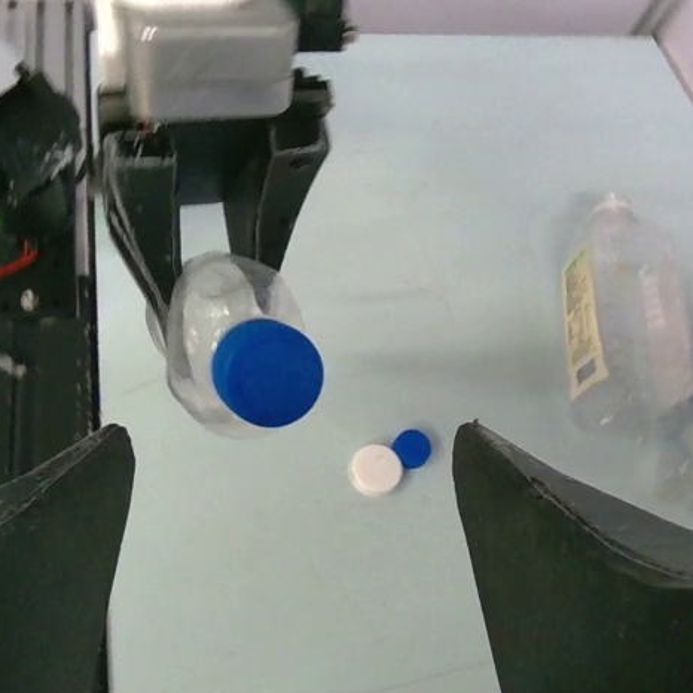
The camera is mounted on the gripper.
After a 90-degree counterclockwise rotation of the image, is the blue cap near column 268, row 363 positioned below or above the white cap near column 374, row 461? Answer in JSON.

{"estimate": "below"}

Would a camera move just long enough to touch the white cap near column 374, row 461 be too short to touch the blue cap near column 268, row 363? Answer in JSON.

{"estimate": "no"}

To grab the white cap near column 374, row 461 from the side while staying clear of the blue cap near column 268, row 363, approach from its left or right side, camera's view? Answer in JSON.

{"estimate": "right"}

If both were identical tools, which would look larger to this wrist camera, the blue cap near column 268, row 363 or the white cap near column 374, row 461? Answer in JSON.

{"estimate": "the blue cap"}

